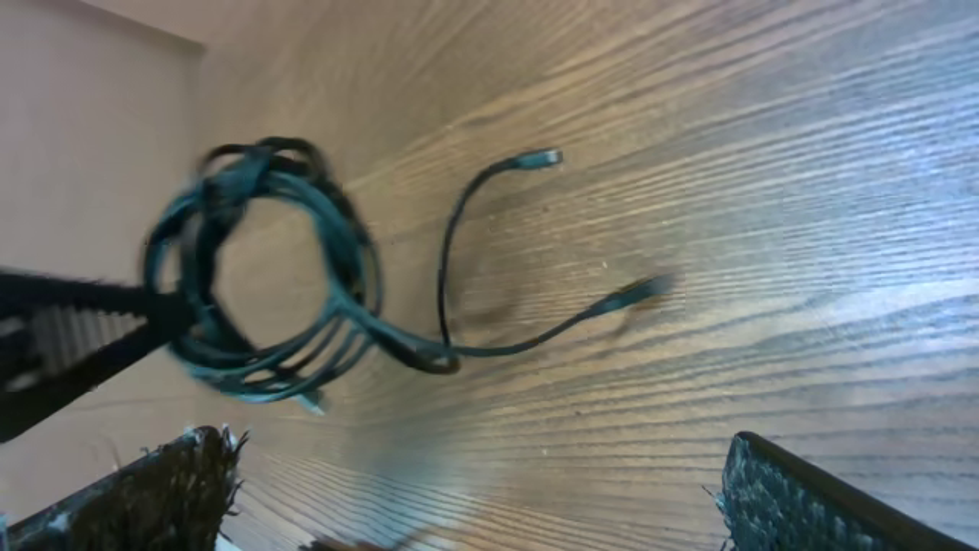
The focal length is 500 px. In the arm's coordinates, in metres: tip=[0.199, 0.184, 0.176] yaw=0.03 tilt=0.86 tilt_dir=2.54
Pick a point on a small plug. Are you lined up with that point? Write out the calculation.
Small plug: pixel (536, 159)
Going straight down, the gripper lands at: (763, 360)
Offset right in the image ≈ -0.137 m
Offset up in the image ≈ 0.118 m
Image right, in the arm's axes = (cos(yaw), sin(yaw)) = (cos(0.03), sin(0.03)) = (1.000, 0.030)
Image up, in the arm's axes = (-sin(yaw), cos(yaw)) = (-0.030, 1.000)
Move = offset right × image right + offset up × image up = -0.137 × (1.000, 0.030) + 0.118 × (-0.030, 1.000) = (-0.141, 0.114) m
Goal = tip + move = (0.199, 0.184) + (-0.141, 0.114) = (0.058, 0.298) m
Length of the move = √((-0.141)² + 0.114²) = 0.181 m
Lined up (within 0.02 m)? 0.181 ≥ 0.02, so no
